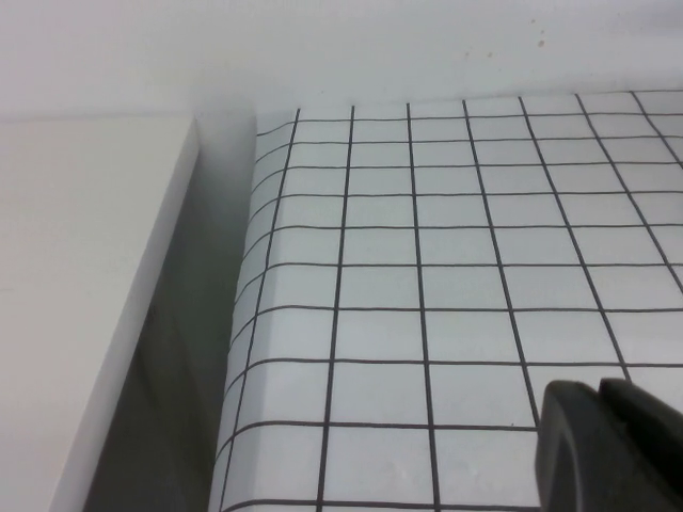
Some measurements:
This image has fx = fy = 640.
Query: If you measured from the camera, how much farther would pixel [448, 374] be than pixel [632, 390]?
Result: 0.194m.
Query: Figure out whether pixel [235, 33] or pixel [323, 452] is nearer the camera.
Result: Pixel [323, 452].
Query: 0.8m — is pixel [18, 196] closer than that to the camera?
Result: Yes.
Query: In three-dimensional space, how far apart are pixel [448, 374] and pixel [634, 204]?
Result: 0.189m.
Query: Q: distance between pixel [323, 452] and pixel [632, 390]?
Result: 0.182m.
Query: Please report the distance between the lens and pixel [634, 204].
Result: 0.401m.
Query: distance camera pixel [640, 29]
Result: 0.492m.
